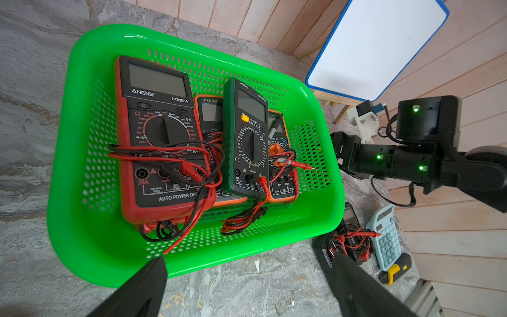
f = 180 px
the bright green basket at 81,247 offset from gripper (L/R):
left by 5.2 inches
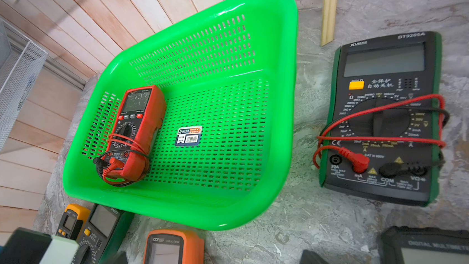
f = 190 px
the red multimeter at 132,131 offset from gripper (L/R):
left by 5.9 inches
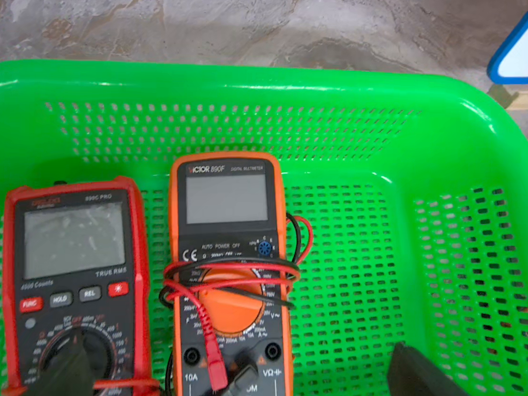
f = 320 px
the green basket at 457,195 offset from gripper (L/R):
right by 6.5 inches
